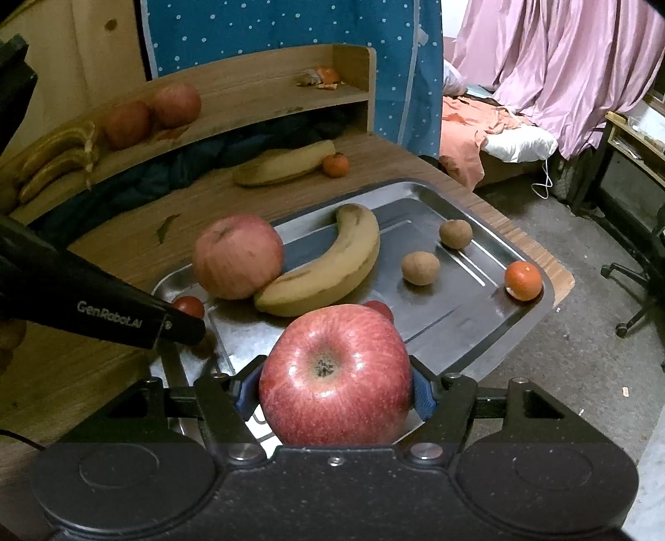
What's the z-distance of the spot at 384,421 from the camera?
A: 18.4 cm
B: 9.6 cm
C: 35.2 cm

B: 9.6 cm

What's the camera depth reading for the spot at 261,258?
A: 14.2 cm
B: 20.1 cm

B: 20.1 cm

Say the depth of the spot at 309,409.
A: 20.4 cm
B: 2.1 cm
C: 4.5 cm
D: 9.6 cm

D: 9.6 cm

